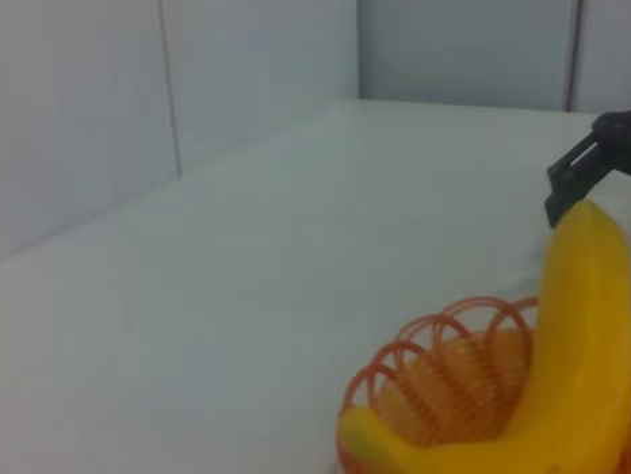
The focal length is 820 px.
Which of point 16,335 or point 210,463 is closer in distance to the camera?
point 210,463

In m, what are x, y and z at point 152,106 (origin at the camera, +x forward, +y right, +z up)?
(0.676, -0.134, 0.107)

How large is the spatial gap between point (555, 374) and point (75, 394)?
0.759 ft

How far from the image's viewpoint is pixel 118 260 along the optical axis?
56.4 cm

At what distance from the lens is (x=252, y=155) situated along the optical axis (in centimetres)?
79.4

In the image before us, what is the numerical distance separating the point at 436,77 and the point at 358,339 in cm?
58.0

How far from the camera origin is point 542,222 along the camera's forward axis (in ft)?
1.95

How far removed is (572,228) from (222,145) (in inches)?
17.51

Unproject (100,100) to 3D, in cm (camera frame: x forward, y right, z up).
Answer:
(62.2, -16.2, 10.3)

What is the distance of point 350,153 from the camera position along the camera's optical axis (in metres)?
0.78

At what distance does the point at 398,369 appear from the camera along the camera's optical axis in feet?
1.10

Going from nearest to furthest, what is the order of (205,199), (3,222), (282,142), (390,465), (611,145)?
(390,465) < (611,145) < (3,222) < (205,199) < (282,142)

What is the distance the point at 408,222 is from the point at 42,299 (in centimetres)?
26.3

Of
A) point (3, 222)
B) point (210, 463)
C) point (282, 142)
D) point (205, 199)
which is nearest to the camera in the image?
point (210, 463)

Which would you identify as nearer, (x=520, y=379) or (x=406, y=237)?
(x=520, y=379)

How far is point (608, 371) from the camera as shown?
0.31 metres

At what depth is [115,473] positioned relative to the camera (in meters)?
0.35

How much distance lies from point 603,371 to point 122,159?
0.45 meters

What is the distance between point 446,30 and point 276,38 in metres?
0.22

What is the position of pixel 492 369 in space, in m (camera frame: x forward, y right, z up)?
(0.356, 0.075, -0.056)

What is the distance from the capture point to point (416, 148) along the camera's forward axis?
31.00 inches

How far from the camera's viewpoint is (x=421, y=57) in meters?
0.97

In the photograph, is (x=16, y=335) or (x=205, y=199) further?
(x=205, y=199)
